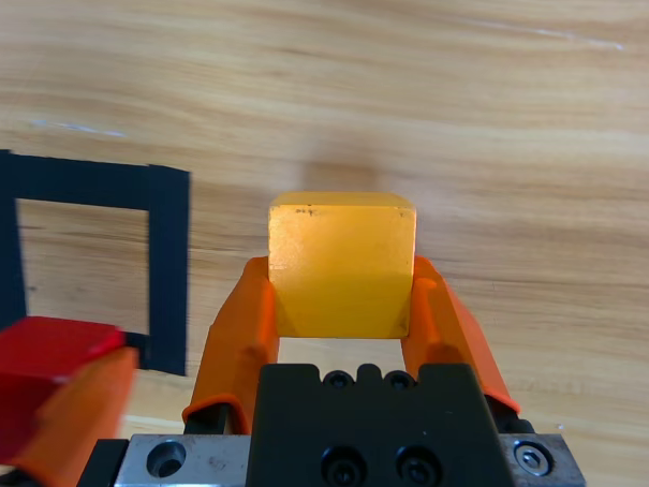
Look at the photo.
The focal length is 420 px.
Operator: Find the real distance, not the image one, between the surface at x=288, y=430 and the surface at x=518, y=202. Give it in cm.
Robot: 15.1
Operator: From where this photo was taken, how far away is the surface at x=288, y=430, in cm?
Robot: 6.6
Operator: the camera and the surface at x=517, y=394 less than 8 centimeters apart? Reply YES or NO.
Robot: NO.
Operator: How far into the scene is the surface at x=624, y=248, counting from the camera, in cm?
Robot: 18.1
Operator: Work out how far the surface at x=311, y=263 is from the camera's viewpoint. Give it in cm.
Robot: 11.8
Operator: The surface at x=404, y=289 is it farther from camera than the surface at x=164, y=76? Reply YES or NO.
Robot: NO.
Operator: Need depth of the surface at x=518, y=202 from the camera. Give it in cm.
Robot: 17.8
